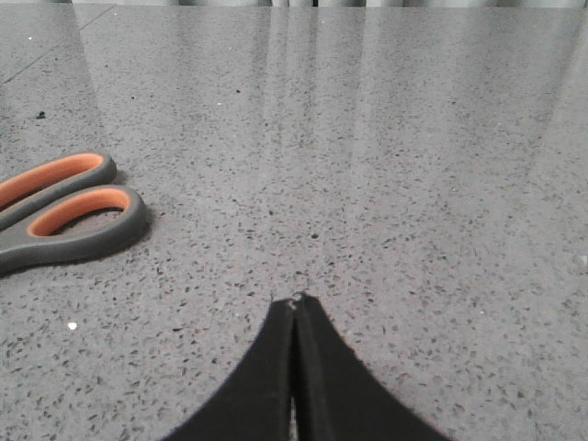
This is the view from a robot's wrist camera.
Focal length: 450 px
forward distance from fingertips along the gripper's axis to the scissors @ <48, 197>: 10.6 cm
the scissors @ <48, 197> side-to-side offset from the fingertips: 11.7 cm left
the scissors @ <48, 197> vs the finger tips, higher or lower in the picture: higher
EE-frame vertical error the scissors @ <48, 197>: 0.2 cm up
